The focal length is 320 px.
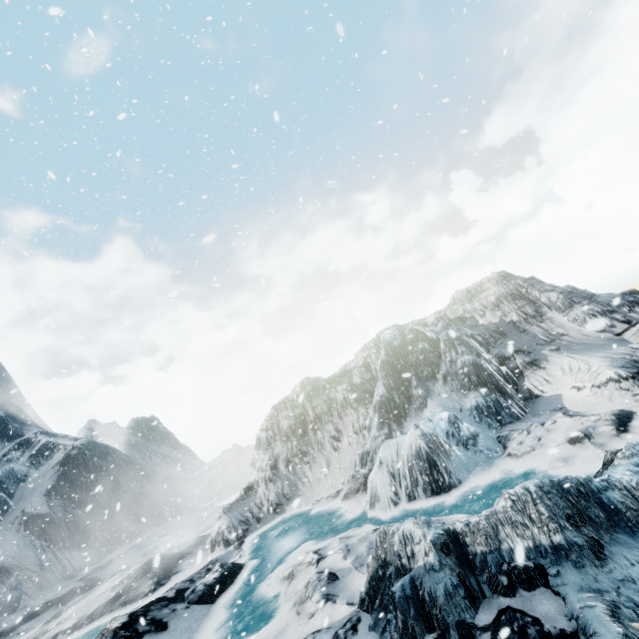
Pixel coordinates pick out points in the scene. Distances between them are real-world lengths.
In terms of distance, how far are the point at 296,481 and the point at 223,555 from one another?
4304mm

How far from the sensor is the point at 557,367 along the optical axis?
37.6ft

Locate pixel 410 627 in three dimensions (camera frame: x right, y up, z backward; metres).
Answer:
(1.05, -3.55, -3.68)

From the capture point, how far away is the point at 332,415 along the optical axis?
17297 millimetres

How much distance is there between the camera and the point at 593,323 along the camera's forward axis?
1304 centimetres

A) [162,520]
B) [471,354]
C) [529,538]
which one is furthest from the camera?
[162,520]

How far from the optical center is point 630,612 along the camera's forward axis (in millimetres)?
2883

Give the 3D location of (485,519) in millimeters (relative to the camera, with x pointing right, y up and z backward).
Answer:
(2140, -2577, -4113)

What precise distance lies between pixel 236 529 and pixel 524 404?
1205 centimetres

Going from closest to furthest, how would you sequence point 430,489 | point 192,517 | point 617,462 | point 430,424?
1. point 617,462
2. point 430,489
3. point 430,424
4. point 192,517

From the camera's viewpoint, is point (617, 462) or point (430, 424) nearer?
point (617, 462)

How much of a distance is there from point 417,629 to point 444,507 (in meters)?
4.73

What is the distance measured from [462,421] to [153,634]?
31.8ft

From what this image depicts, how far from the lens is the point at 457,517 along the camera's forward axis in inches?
265

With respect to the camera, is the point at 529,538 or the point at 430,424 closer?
the point at 529,538

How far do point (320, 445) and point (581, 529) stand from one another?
13504 millimetres

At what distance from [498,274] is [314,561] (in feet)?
52.8

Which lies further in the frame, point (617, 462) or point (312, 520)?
point (312, 520)

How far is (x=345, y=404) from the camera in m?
17.3

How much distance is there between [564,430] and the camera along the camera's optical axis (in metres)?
7.91

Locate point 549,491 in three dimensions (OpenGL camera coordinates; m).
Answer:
(2.88, -2.15, -3.99)

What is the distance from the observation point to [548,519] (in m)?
3.75

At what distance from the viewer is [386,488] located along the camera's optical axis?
913cm
